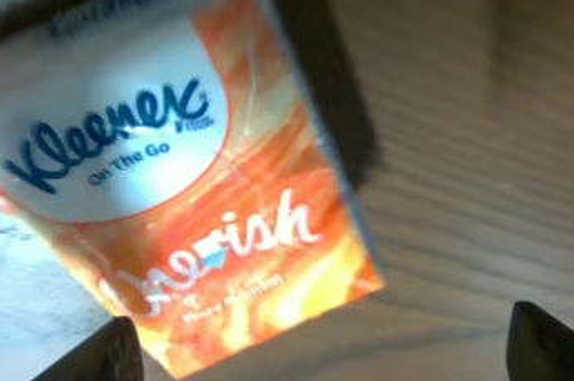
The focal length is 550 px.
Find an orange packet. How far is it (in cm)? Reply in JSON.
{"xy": [126, 126], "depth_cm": 8.2}
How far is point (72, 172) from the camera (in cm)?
8.4
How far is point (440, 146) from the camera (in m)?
0.139
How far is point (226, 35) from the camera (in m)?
0.080
